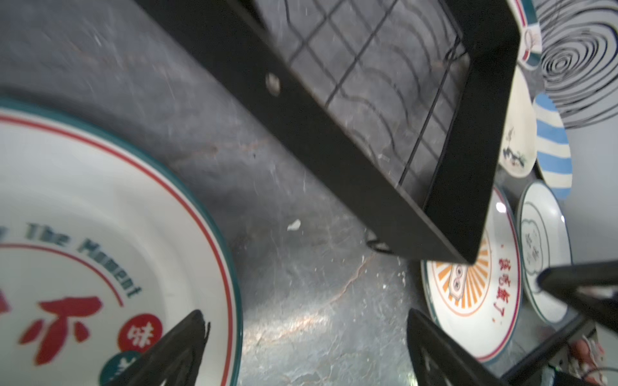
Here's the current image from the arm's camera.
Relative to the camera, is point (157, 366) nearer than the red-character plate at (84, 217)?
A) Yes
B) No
A)
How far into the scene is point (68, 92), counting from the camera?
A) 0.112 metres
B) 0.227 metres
A)
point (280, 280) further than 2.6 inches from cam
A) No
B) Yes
B)
